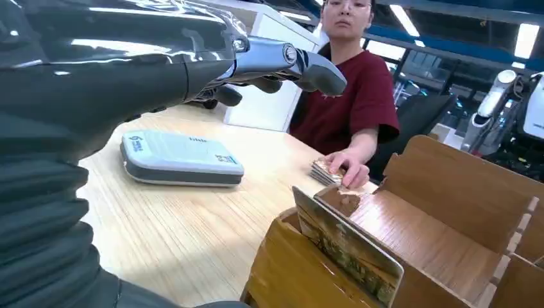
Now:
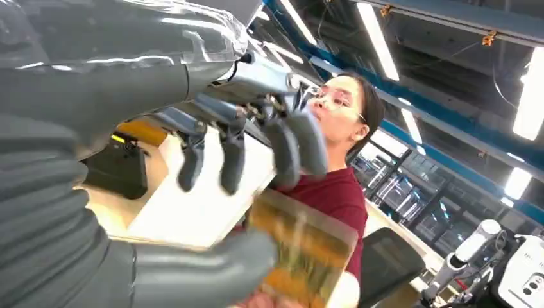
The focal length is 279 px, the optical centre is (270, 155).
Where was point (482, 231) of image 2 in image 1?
[499, 84]
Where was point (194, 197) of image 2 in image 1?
hidden
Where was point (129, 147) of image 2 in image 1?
hidden
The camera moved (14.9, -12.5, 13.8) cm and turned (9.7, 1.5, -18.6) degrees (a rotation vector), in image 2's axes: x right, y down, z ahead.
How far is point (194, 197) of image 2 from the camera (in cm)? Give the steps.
Match in image 1: hidden, so can't triangulate
Depth by eye ≈ 52.0 cm
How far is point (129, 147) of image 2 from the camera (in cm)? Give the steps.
Match in image 1: hidden, so can't triangulate
Depth by eye ≈ 63.5 cm
